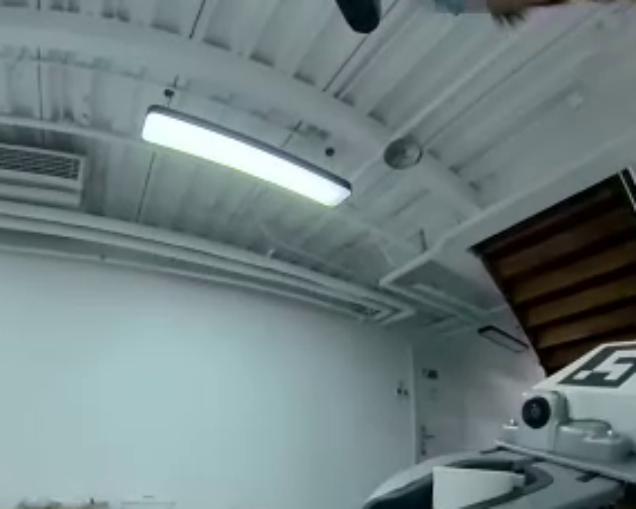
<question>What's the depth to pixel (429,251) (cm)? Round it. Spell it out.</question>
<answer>two hundred ninety-two centimetres</answer>
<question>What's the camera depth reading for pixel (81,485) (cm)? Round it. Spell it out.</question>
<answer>one hundred forty-nine centimetres</answer>
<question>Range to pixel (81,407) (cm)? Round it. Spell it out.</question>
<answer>one hundred seventy-seven centimetres</answer>
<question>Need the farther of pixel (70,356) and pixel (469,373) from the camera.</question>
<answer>pixel (469,373)</answer>
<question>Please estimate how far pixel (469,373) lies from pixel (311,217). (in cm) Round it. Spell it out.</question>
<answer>three hundred forty-two centimetres</answer>
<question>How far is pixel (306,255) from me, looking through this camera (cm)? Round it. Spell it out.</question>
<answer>three hundred fourteen centimetres</answer>
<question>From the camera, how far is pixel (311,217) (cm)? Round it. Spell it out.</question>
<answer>two hundred ninety-five centimetres</answer>
